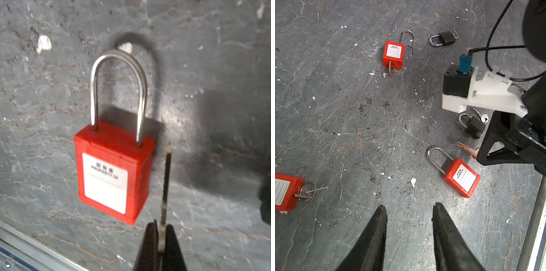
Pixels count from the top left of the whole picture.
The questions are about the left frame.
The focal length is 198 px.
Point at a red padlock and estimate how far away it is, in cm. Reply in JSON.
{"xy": [115, 169], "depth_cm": 9.9}
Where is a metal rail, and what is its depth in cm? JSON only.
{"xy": [27, 246], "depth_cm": 23.8}
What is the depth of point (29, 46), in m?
0.12
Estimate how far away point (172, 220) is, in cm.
12.8
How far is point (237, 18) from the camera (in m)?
0.07
